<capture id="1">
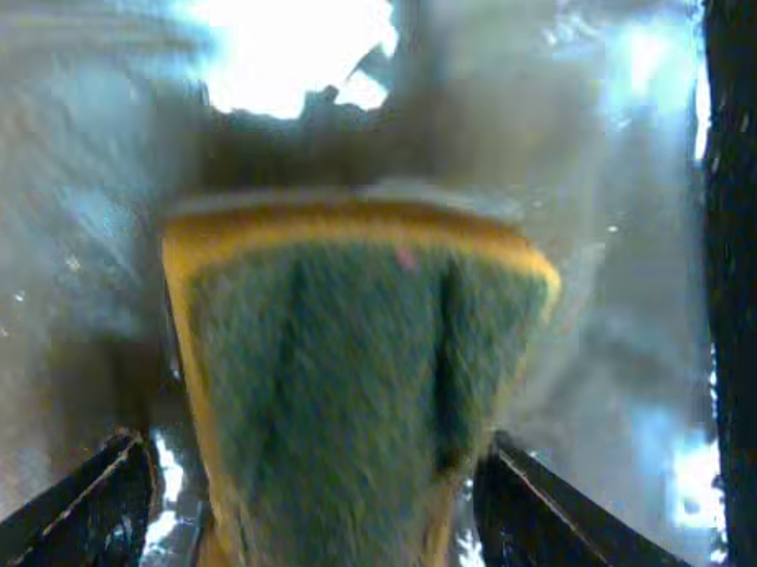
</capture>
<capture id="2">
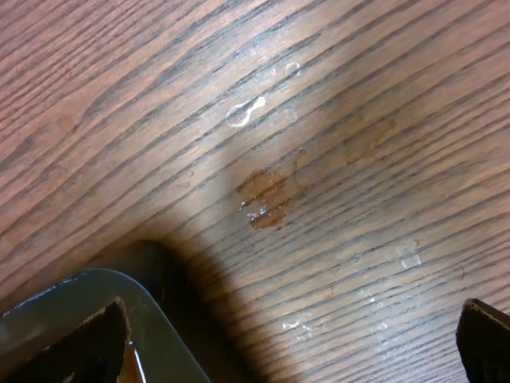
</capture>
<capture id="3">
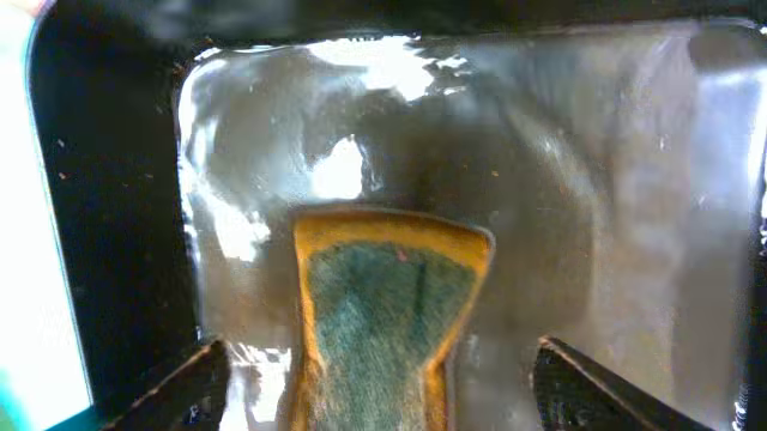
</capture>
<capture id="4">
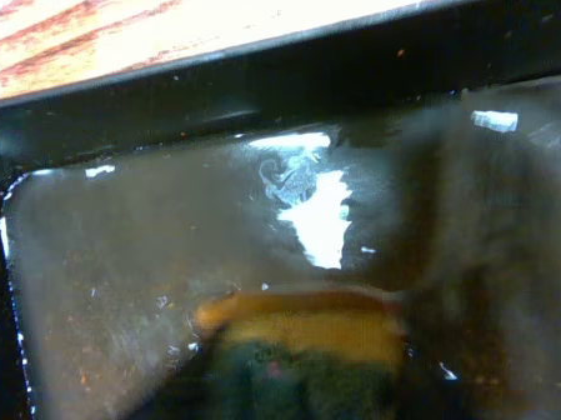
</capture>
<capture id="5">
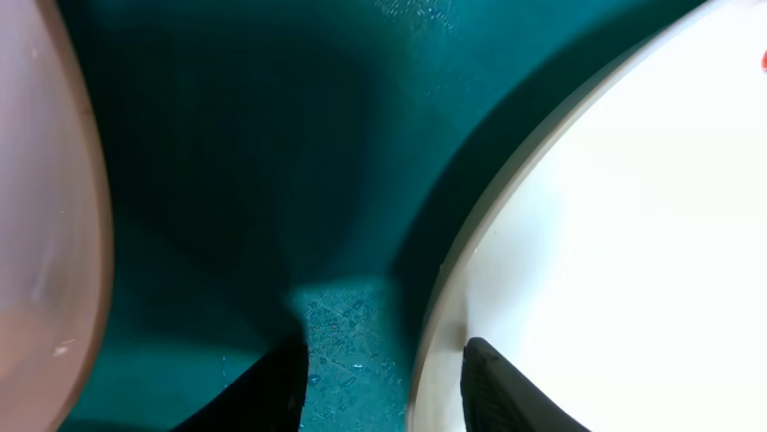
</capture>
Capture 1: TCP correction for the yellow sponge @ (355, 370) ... 0.6 cm to the right, then 2.8 cm up.
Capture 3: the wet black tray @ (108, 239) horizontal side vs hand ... Left.
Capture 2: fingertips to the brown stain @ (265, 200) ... 8.8 cm.
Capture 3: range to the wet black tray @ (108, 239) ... 9.4 cm.
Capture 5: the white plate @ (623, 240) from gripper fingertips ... 6.6 cm.
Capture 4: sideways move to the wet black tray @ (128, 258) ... 4.4 cm to the left.
